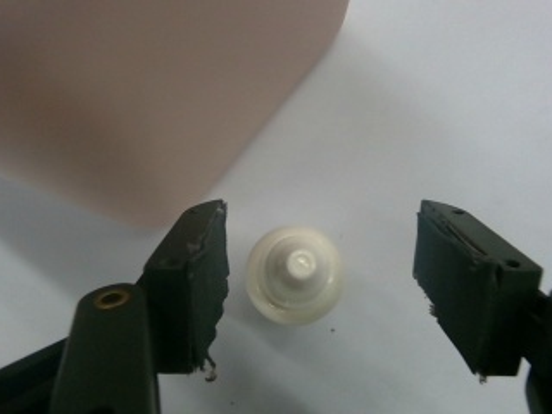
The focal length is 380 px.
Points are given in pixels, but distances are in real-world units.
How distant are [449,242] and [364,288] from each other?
0.081 metres

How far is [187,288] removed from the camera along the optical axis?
2.80 inches

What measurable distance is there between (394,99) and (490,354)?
134 millimetres

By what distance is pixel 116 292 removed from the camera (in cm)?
7.1

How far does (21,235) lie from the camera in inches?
6.55

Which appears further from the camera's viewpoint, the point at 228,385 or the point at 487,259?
the point at 228,385

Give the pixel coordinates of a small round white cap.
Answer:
[295,273]

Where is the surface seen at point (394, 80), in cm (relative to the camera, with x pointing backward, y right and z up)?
(-18.0, 5.8, 6.2)

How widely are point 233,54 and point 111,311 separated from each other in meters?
0.080

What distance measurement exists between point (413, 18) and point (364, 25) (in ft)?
0.083

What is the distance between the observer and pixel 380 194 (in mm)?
168

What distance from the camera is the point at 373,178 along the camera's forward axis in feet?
0.556

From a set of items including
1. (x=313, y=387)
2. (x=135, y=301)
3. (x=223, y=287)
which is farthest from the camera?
(x=313, y=387)

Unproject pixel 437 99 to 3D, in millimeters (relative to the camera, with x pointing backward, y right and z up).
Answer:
(-177, 78, 52)

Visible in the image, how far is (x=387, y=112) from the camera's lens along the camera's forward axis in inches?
6.93

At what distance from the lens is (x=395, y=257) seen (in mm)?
162

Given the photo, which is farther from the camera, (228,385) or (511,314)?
(228,385)

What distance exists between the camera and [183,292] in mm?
71
